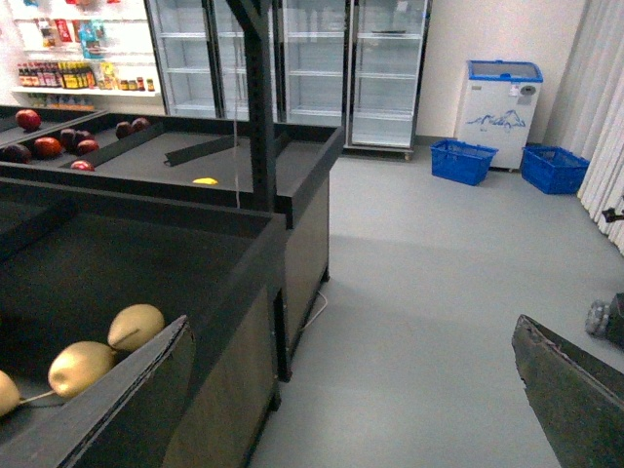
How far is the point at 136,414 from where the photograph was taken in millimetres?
74

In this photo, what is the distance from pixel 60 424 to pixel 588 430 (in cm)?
9.8

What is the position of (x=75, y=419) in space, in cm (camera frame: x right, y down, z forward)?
(-4.1, 3.1, 6.6)

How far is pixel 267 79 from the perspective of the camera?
2.805 ft

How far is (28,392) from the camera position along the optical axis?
57.1cm

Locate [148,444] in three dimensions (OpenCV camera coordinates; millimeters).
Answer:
(-34, 43, 80)

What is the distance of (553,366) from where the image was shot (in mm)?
84

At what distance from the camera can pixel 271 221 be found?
867mm

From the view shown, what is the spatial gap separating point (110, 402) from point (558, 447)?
9.3cm

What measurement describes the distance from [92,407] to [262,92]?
2.810 ft

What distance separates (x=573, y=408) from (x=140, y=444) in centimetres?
8.8

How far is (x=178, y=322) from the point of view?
9.4cm

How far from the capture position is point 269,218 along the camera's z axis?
868 millimetres

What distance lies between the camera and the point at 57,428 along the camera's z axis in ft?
0.210

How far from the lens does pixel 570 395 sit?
3.13 inches

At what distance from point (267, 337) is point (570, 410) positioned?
0.938 m

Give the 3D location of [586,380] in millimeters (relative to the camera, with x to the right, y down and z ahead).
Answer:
(54, 28, 75)
